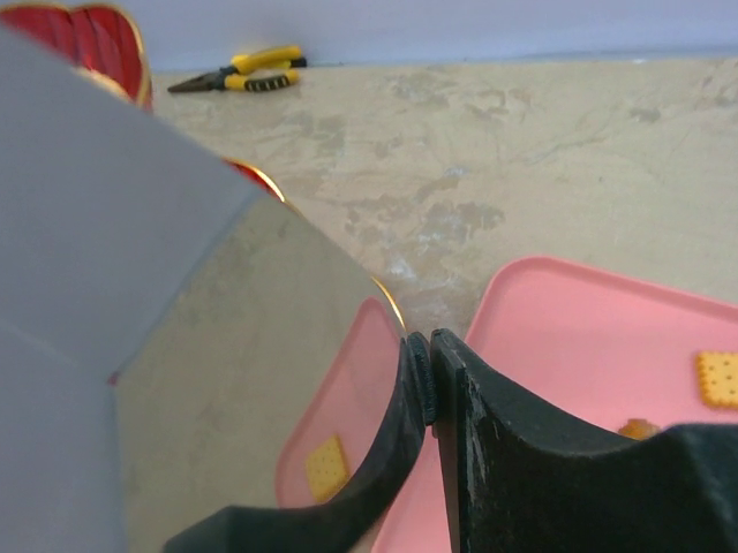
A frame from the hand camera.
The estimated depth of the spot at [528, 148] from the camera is 41.7 cm.
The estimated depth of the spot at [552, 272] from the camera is 35.0 cm.
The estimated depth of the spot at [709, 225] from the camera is 34.4 cm.
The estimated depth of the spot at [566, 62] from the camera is 45.9 cm.
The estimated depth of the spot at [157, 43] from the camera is 61.6 cm.
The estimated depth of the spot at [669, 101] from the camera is 40.8 cm.
